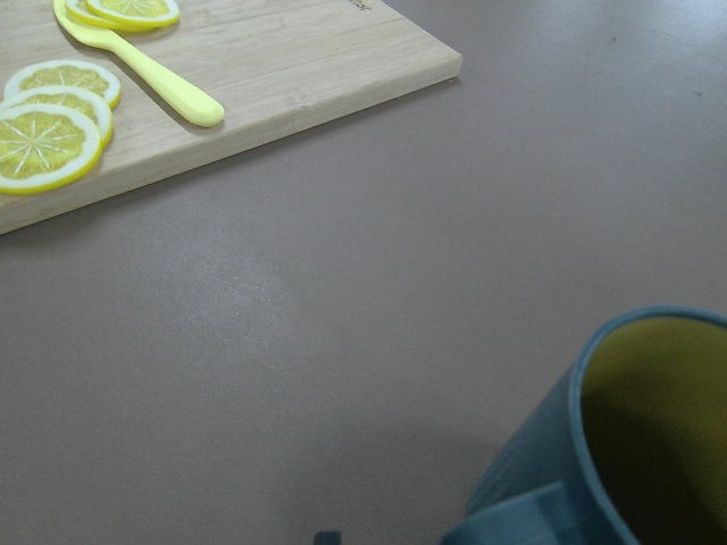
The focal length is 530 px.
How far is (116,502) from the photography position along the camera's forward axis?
0.592 feet

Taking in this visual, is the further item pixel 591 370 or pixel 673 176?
pixel 673 176

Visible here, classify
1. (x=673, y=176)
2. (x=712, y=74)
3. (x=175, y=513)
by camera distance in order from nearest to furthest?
(x=175, y=513) → (x=673, y=176) → (x=712, y=74)

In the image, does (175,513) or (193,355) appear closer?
(175,513)

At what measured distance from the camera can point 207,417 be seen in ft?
0.670

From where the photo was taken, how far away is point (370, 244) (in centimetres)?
27.6

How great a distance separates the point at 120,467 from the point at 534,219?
243 millimetres

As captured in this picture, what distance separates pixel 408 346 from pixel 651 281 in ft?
0.493

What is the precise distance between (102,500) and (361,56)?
0.308m

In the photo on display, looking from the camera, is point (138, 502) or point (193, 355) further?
point (193, 355)

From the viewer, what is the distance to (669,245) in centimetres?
31.2

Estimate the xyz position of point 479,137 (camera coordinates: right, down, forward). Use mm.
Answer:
(77, -92, 353)

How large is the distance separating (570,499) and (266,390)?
5.16 inches

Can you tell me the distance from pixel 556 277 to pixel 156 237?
8.09 inches

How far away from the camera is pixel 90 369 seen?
0.686 feet

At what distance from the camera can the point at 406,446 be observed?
0.209 m

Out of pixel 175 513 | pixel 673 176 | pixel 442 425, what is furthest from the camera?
pixel 673 176

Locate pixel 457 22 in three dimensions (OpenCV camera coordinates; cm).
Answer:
(8.1, -22.2, 46.1)

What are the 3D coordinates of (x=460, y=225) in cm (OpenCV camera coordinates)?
(5.4, -2.8, 29.6)

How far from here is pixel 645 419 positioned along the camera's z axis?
0.177 m

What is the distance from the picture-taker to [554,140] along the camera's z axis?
36.6cm

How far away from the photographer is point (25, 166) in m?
0.241

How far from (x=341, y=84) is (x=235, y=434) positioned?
23.1 cm
